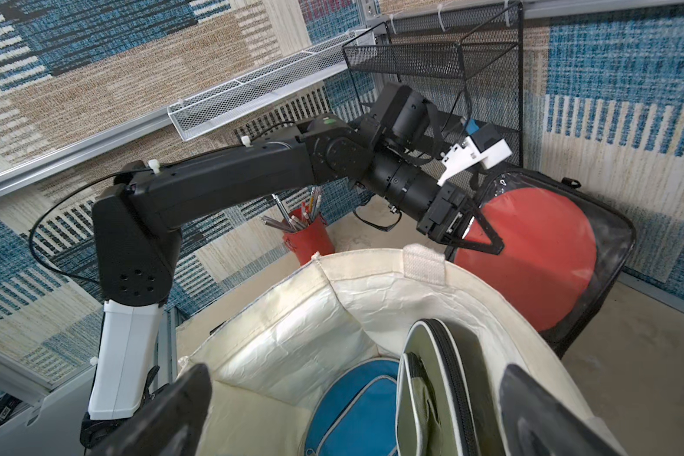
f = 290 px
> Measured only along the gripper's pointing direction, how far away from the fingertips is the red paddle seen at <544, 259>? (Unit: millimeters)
roughly 230 millimeters
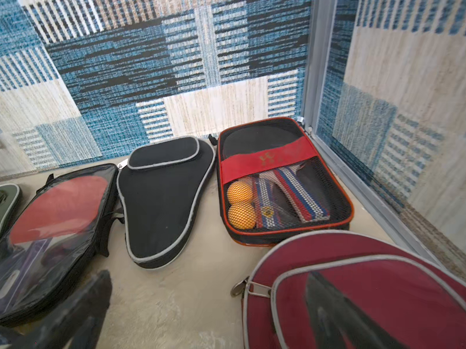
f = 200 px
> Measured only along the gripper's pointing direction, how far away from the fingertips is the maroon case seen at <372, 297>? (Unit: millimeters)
roughly 48 millimeters
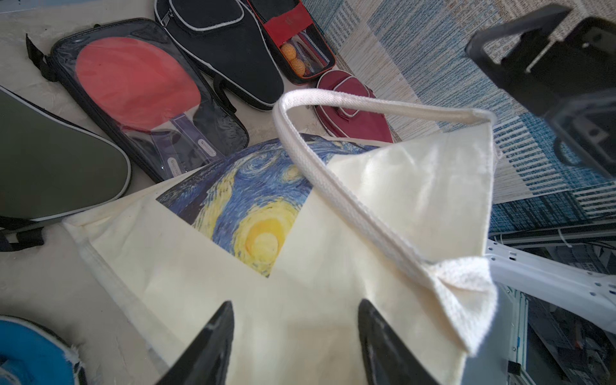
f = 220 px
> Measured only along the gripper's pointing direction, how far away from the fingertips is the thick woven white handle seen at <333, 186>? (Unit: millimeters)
roughly 58 millimeters
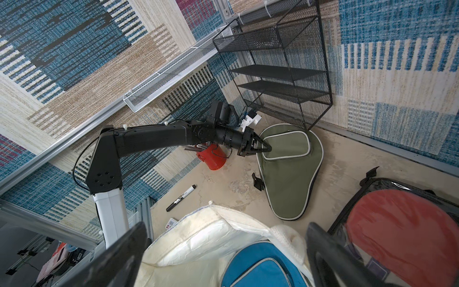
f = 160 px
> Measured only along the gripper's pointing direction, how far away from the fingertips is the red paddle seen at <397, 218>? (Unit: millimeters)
roughly 161 millimeters
